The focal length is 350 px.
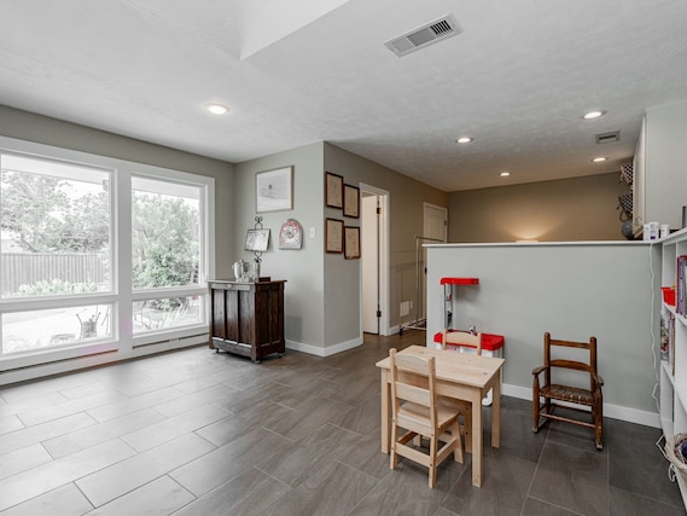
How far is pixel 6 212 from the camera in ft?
11.5

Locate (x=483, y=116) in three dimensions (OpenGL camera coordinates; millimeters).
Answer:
(1425, 1433, -3482)

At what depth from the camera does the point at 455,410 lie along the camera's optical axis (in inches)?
81.4

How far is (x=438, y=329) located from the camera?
11.4 feet

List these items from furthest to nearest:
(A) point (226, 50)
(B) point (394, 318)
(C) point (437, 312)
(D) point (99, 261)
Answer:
(B) point (394, 318) > (D) point (99, 261) > (C) point (437, 312) > (A) point (226, 50)

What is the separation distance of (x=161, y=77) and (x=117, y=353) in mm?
3167

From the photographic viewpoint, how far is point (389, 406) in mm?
2188

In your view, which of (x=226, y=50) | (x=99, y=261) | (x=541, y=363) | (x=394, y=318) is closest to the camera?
(x=226, y=50)

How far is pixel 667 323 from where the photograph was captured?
2.25 metres

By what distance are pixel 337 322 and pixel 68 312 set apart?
302cm

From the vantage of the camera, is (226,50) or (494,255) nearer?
(226,50)

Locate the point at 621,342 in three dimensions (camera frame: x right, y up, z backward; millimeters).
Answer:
(2159, -656, -2628)

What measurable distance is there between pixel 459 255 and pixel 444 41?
6.08 feet

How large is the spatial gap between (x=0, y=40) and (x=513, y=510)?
13.6 feet

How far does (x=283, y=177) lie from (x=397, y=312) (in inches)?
112

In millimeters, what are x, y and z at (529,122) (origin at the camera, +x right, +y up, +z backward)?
(1969, 1429, -3610)

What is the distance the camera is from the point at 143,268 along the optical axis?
4524mm

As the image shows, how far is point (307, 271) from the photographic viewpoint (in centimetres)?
453

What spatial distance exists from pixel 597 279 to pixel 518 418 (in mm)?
1268

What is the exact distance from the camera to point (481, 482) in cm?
188

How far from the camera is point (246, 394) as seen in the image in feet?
10.4

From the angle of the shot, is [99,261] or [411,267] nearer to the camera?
[99,261]

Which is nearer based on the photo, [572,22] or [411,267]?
[572,22]
